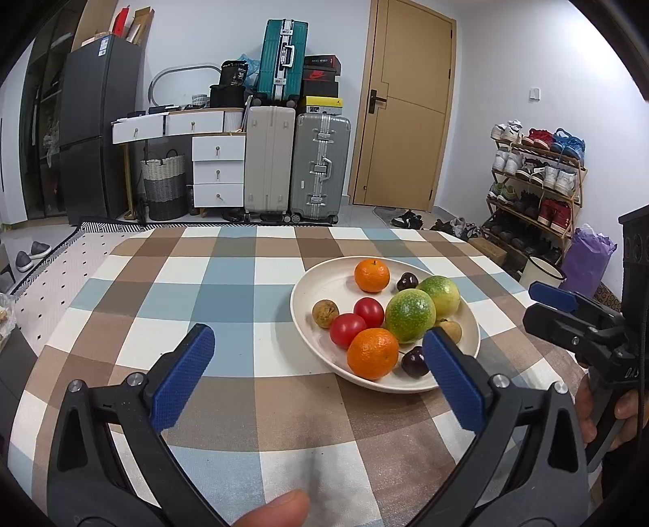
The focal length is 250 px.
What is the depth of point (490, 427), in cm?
4.2
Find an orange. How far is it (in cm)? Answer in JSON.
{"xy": [372, 354], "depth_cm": 19.0}
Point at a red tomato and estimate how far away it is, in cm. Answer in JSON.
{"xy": [348, 324], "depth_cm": 22.8}
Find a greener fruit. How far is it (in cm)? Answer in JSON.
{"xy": [411, 308], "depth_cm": 23.0}
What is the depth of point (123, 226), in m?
1.591
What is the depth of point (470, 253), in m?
0.504
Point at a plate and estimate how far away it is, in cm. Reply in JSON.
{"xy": [329, 280], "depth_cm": 33.3}
